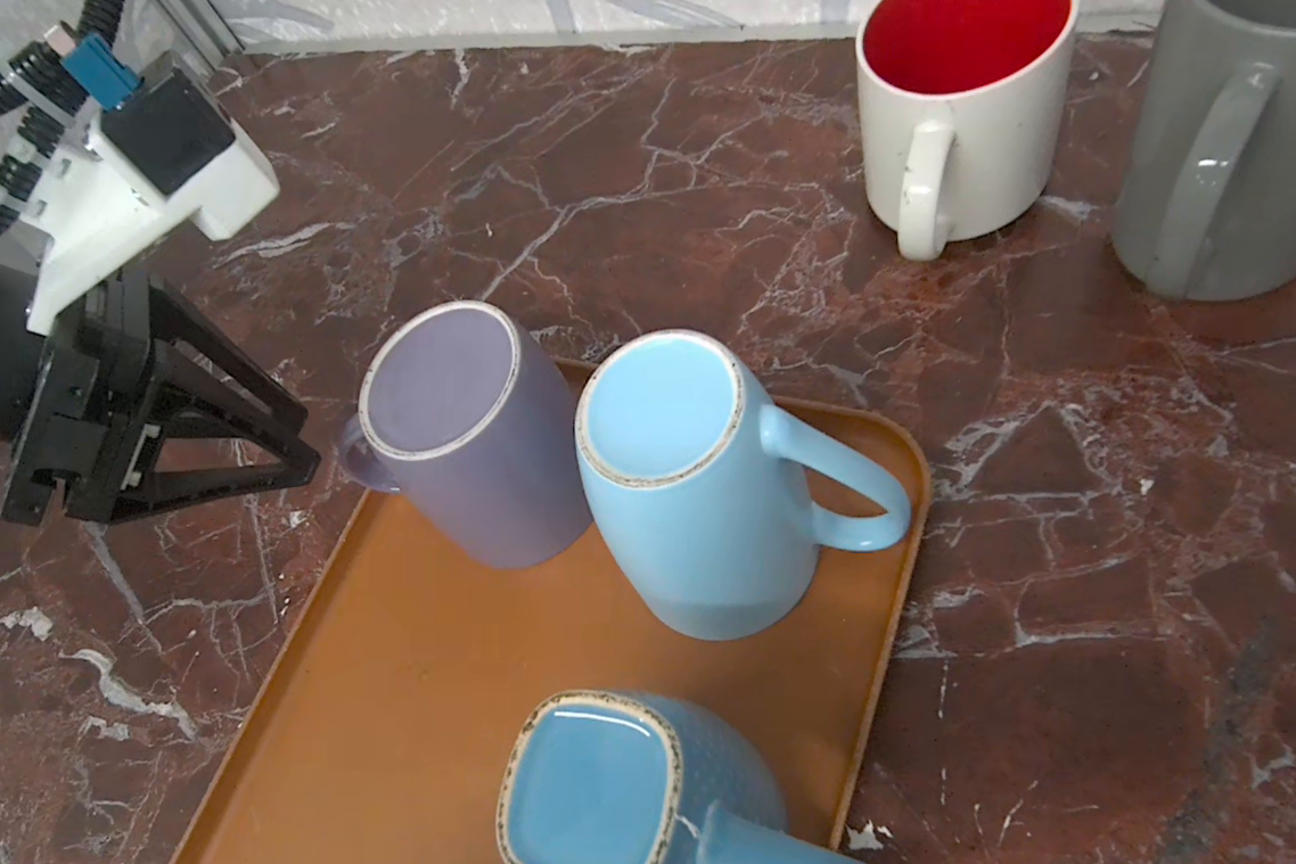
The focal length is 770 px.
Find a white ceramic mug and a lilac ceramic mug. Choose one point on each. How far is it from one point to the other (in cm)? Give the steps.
White ceramic mug: at (962, 47), depth ≈ 35.4 cm
Lilac ceramic mug: at (461, 432), depth ≈ 29.9 cm
Difference in the image plane ≈ 27.9 cm
Depth difference = 35.4 − 29.9 = 5.5 cm
Straight-line distance = √(difference in the image plane² + depth difference²) = √(27.9² + 5.5²) = 28.4 cm
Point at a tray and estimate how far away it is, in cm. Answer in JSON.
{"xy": [347, 815], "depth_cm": 34.0}
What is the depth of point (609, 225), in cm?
45.1
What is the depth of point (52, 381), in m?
0.241
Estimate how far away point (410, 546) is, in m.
0.392
